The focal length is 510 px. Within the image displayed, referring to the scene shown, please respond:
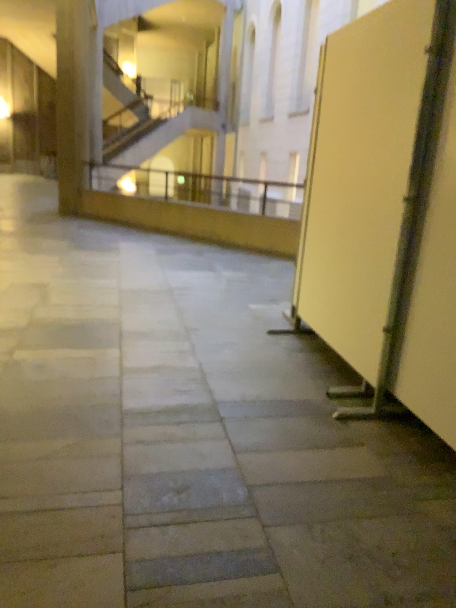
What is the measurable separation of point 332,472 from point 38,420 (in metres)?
1.27

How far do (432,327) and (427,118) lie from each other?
34.9 inches

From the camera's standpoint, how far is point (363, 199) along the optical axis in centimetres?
264

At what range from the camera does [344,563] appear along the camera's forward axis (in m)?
1.55

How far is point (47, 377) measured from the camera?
265cm

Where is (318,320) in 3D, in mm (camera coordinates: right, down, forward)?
(586, 150, 3277)

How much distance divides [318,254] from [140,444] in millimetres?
1728

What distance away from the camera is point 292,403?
8.41ft

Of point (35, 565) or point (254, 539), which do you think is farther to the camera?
point (254, 539)

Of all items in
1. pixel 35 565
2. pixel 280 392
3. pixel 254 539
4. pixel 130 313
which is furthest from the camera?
pixel 130 313

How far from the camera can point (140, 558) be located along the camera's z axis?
4.98ft

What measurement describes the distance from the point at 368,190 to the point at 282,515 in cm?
163

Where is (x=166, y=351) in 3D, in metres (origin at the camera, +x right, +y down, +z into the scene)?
(-0.37, 0.33, 3.12)

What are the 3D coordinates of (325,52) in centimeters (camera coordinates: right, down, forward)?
(61, -152, 317)

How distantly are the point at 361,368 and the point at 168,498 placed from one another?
1.29 m

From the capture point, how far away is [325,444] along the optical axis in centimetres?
221

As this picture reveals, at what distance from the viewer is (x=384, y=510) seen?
180 centimetres

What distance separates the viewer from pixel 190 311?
394 cm

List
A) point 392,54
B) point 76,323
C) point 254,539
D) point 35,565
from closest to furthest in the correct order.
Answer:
point 35,565 → point 254,539 → point 392,54 → point 76,323

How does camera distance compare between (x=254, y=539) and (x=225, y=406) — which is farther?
(x=225, y=406)

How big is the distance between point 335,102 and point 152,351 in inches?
73.0

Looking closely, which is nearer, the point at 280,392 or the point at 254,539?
the point at 254,539

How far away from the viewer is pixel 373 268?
99.3 inches
